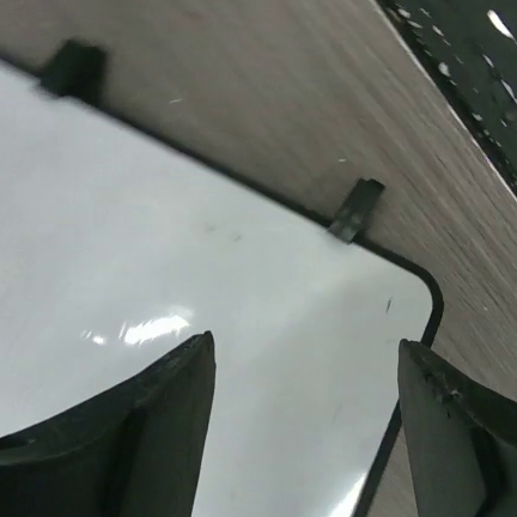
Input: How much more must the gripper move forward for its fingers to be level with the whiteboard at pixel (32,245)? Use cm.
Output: About 7.6 cm.
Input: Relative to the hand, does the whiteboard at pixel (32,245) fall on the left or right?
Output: For the whiteboard at pixel (32,245), it's left.
